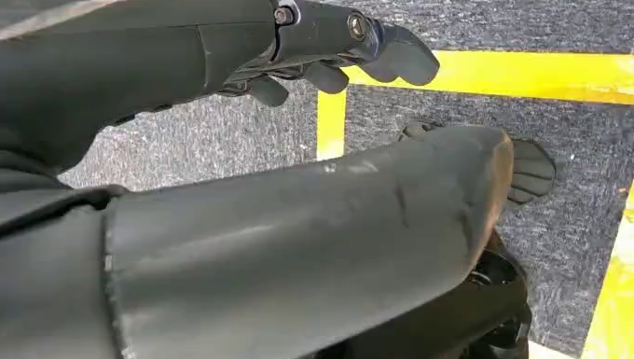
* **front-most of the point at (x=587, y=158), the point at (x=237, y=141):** The point at (x=587, y=158)
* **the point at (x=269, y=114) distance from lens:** 67.5 cm
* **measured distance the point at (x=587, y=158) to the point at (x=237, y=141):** 54.0 cm
